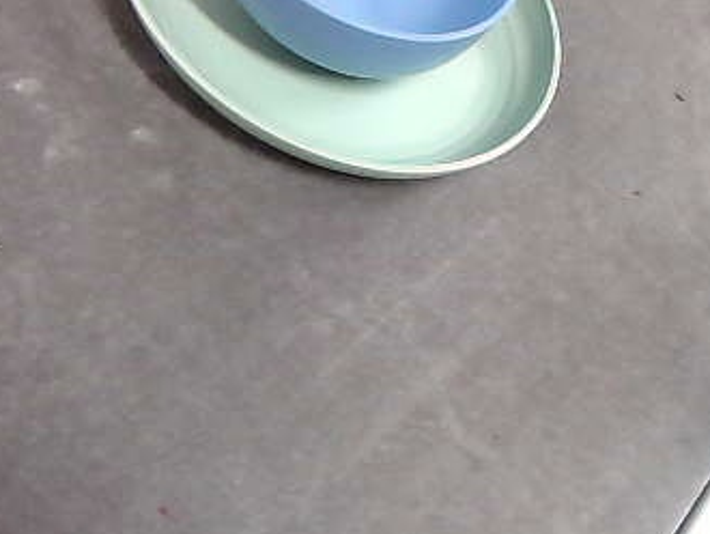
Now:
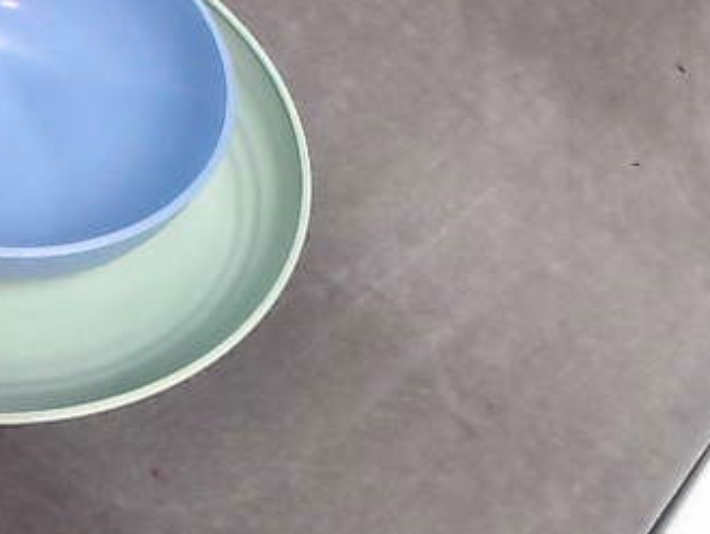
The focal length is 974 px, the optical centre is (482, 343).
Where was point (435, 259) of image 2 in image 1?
[439, 292]
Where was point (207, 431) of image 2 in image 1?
[215, 468]
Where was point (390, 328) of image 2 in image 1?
[395, 361]
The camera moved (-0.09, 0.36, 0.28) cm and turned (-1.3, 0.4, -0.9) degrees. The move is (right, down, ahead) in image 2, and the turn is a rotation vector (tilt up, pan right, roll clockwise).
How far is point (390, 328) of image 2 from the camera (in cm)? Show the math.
Same point in image 1: (395, 361)
Lens distortion: small
Without the rotation = (395, 361) rotated by (1.3, -0.4, 0.9) degrees = (388, 337)
Shift in y = 337 - 328 = 9 px, too small to triangulate
Depth ~ 37.8 cm
